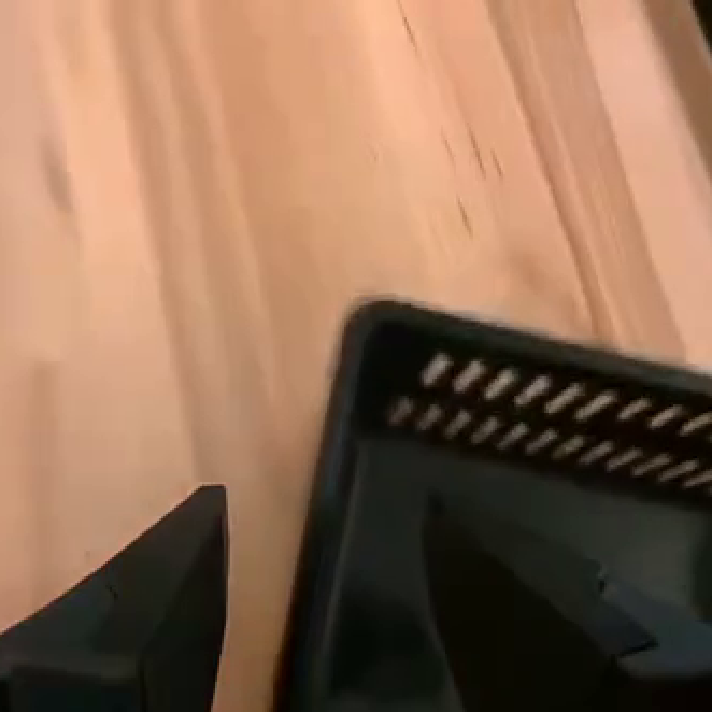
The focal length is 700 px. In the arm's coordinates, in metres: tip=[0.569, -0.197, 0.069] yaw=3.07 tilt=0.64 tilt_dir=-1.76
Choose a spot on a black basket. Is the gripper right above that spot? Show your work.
Black basket: pixel (682, 472)
Spot straight below the gripper: (287, 536)
Gap right in the image ≈ 0.095 m
Gap up in the image ≈ 0.015 m
Image right, in the arm's axes = (cos(yaw), sin(yaw)) = (cos(3.07), sin(3.07)) = (-0.997, 0.072)
Image up, in the arm's axes = (-sin(yaw), cos(yaw)) = (-0.072, -0.997)
Move = gap right * image right + gap up * image up = 0.095 * (-0.997, 0.072) + 0.015 * (-0.072, -0.997) = (-0.096, -0.008) m
Goal = tip + move = (0.569, -0.197) + (-0.096, -0.008) = (0.473, -0.205) m
Length of the move = sqrt((-0.096)^2 + (-0.008)^2) = 0.096 m
Lined up (within 0.02 m)? 0.096 >= 0.02, so no
